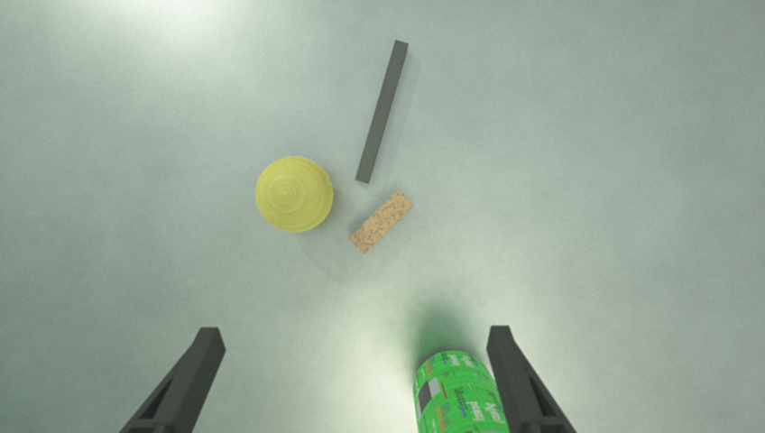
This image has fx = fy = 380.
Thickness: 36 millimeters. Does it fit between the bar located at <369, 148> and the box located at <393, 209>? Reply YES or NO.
NO
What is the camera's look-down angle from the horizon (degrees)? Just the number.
88
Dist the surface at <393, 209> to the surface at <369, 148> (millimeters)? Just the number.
52
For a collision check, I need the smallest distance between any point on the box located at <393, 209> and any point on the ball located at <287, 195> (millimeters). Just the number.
25
